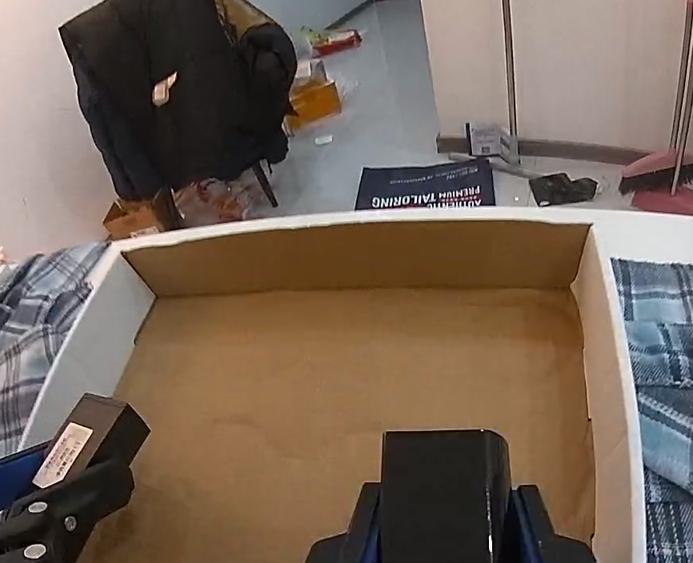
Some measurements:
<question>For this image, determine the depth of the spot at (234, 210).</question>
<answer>The distance between the lens and the spot at (234, 210) is 1695 mm.</answer>
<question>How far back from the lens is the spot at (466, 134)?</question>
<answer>The spot at (466, 134) sits 1605 mm from the camera.</answer>
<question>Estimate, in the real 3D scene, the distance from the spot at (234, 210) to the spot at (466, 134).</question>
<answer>The actual distance between the spot at (234, 210) and the spot at (466, 134) is close to 831 mm.</answer>
